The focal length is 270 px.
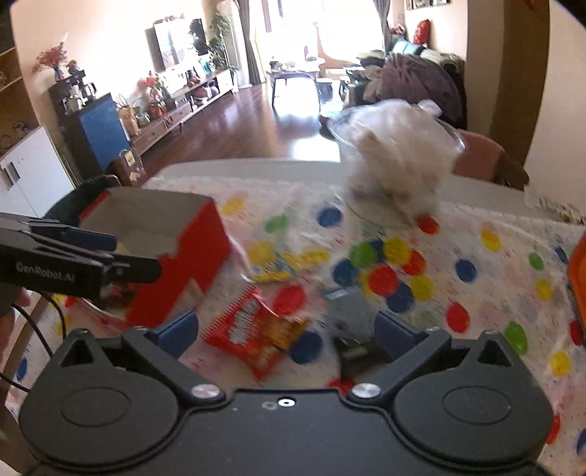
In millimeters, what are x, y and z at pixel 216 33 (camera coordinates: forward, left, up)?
(3143, 1099, 3369)

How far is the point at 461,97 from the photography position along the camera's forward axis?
4.508 ft

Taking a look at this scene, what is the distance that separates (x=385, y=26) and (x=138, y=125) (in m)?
3.77

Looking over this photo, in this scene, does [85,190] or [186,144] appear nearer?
[85,190]

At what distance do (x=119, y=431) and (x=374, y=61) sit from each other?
7.242 feet

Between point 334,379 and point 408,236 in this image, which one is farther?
point 408,236

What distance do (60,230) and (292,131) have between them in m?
2.73

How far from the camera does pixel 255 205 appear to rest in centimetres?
51.8

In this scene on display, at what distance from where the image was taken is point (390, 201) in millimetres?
457

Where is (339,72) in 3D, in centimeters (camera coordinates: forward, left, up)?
(340.8, -77.6, 265.5)

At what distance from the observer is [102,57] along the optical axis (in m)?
1.70

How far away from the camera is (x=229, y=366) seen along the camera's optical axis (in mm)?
307

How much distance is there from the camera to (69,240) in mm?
178

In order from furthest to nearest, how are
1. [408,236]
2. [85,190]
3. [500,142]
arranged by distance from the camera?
[500,142], [85,190], [408,236]

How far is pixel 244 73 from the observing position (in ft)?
12.94

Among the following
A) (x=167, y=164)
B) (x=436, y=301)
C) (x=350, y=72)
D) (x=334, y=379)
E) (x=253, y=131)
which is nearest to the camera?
(x=334, y=379)

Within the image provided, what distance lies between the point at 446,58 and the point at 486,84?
34.8 centimetres

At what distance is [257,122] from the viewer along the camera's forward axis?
9.546 feet

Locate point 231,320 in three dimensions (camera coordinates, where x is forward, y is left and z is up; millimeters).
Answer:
(328, 70, -88)

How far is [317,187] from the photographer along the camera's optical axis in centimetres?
53.5

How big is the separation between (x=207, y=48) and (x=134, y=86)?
1697 mm

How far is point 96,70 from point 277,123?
207.9cm

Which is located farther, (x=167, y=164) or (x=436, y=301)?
(x=167, y=164)
